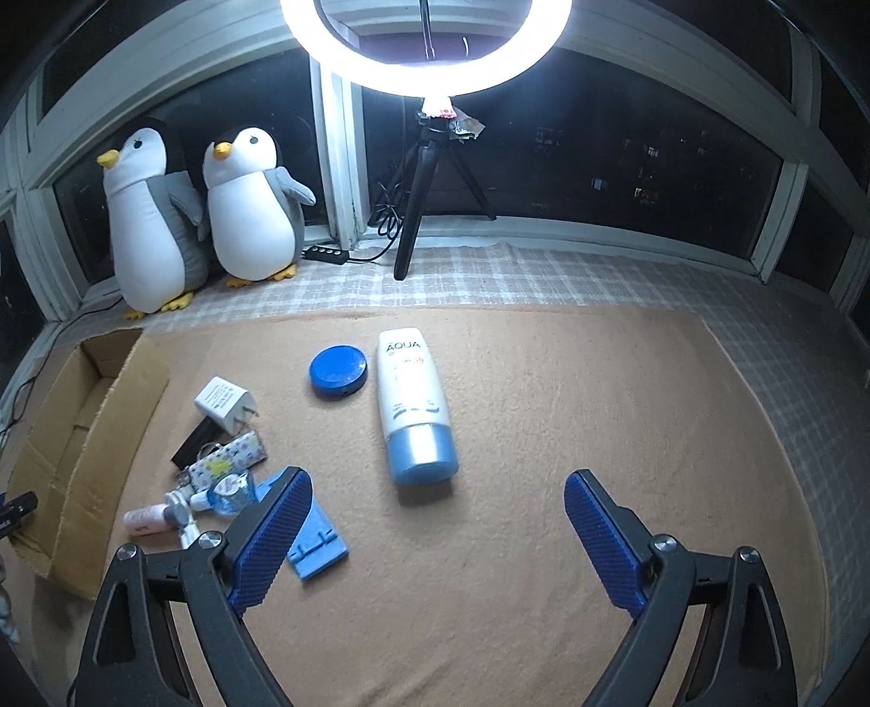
The white charger plug seen at x=223, y=403 sits toward which compass direction, west or east, if this photo was taken with the camera level and looking north?
west

If the image were rotated 90 degrees clockwise, would the white charger plug seen at x=223, y=403 be above or below the blue cap seen at x=422, y=455?
above

If you slide a sheet of paper down over the printed photo from its top edge, which of the blue cap seen at x=422, y=455 or the tripod seen at x=430, y=163 gets hidden first?
the tripod

A graduated filter darkens the photo progressively toward its top edge. Which of the tripod seen at x=430, y=163 or the white charger plug seen at x=223, y=403 gets darkened more?
the tripod

